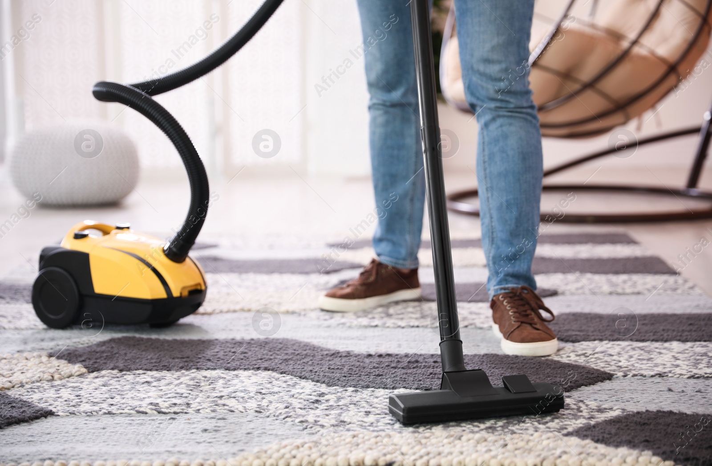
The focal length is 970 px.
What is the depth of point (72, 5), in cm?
430.7
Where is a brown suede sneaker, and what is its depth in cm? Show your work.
Position in the image: (372, 288)
Opposite edges: (319, 303), (417, 277)
Apparent size = sqrt((417 - 319)^2 + (303 - 277)^2) = 101 px
True size ≈ 21.3 cm
Distance = focal length * true size / apparent size = 970 * 21.3 / 101 = 204.6 cm
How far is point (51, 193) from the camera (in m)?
3.35
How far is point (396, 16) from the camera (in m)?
1.92
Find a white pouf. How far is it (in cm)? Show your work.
Position in the image: (74, 165)
Opposite edges: (9, 161), (137, 165)
Apparent size = sqrt((137 - 9)^2 + (165 - 161)^2) = 128 px
True size ≈ 44.6 cm
Distance = focal length * true size / apparent size = 970 * 44.6 / 128 = 338.0 cm
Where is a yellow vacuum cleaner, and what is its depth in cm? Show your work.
Position in the image: (115, 280)
Opposite edges: (38, 275), (204, 284)
Apparent size = sqrt((204 - 38)^2 + (284 - 275)^2) = 166 px
True size ≈ 31.4 cm
Distance = focal length * true size / apparent size = 970 * 31.4 / 166 = 183.5 cm
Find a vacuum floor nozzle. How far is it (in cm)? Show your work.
Position in the image: (475, 399)
Opposite edges: (388, 405), (562, 393)
Apparent size = sqrt((562 - 388)^2 + (405 - 393)^2) = 174 px
True size ≈ 26.1 cm
Distance = focal length * true size / apparent size = 970 * 26.1 / 174 = 145.5 cm
